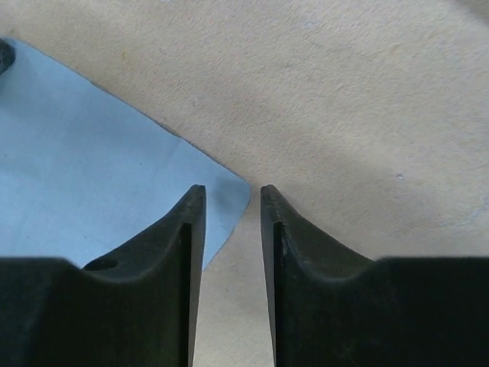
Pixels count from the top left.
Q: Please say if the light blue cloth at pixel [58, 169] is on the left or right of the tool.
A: left
